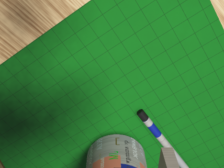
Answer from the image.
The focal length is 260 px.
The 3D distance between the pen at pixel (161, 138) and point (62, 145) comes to 13 cm.
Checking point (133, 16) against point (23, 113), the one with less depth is point (133, 16).
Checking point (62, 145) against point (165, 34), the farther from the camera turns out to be point (62, 145).
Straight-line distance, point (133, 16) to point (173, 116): 13 cm.
